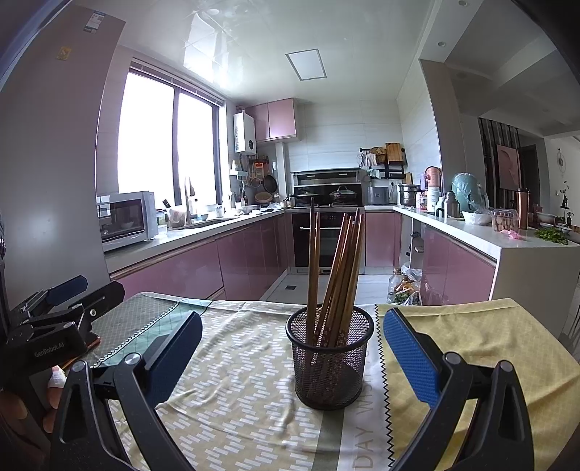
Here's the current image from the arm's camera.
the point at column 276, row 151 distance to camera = 114.1 inches
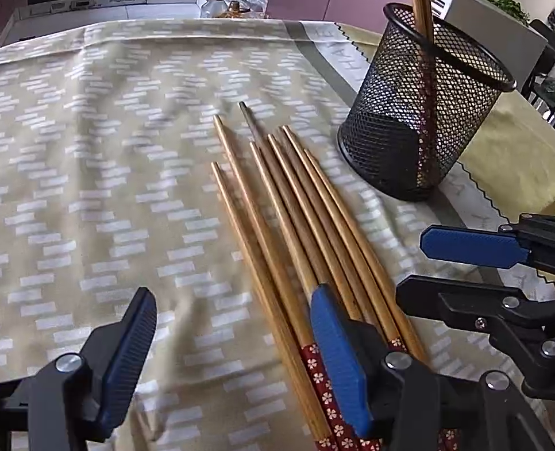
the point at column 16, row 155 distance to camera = 6.2 inches
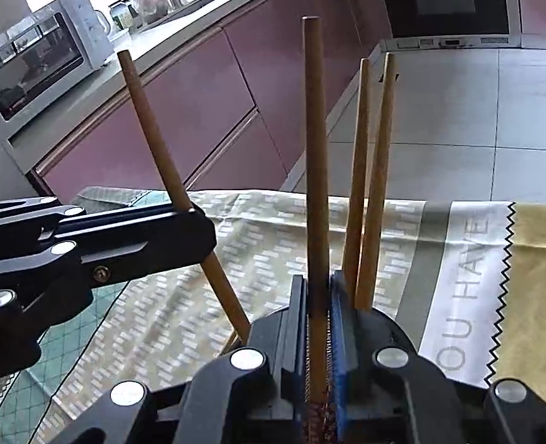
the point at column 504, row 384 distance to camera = 2.6 inches
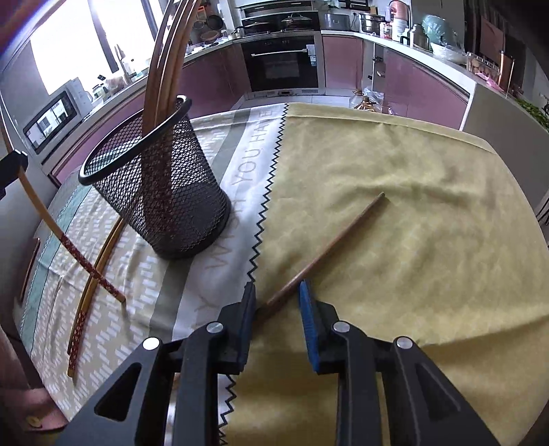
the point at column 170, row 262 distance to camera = 6.2 inches
